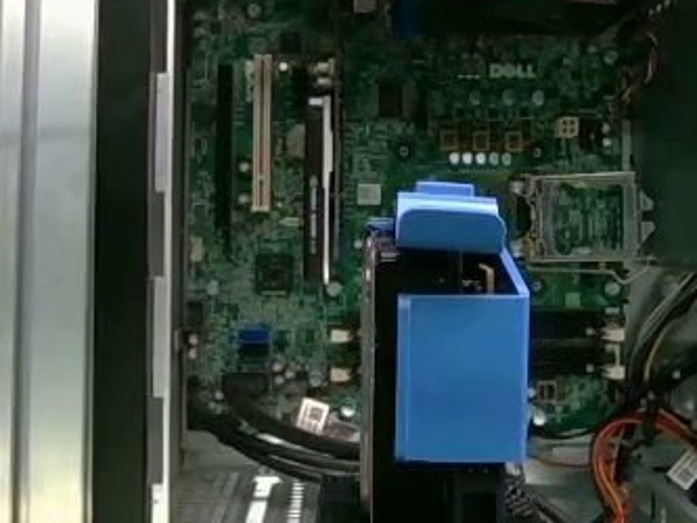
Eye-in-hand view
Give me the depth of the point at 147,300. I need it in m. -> Roughly 0.307 m.
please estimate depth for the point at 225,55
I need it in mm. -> Roughly 454 mm.
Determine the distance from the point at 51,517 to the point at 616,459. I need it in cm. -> Roughly 31.5 cm.
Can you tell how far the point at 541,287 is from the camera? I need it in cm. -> Roughly 46.3 cm.
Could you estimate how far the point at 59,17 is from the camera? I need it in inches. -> Roughly 18.4 in.
